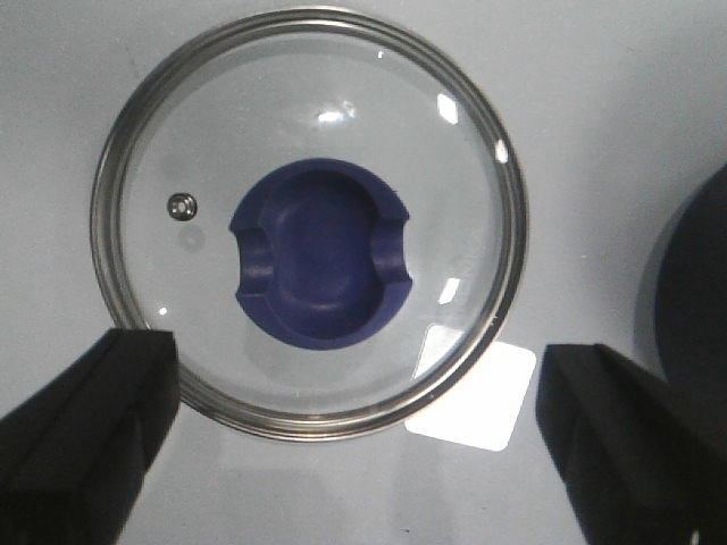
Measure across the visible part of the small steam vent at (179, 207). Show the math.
Real span ≈ 1.1 cm
Opposite edges: (166, 207), (197, 207)
Apparent span = 197 − 166 = 31 px
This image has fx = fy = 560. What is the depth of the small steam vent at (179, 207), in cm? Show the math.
Distance = focal length × real span ÷ apparent span = 560 × 1.1 ÷ 31 = 19.9 cm
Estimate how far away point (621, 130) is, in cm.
24.2
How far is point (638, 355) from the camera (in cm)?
25.6
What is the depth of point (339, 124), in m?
0.23
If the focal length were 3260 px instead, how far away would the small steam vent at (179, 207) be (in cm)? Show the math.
Distance = focal length × real span ÷ apparent span = 3260 × 1.1 ÷ 31 = 115.7 cm
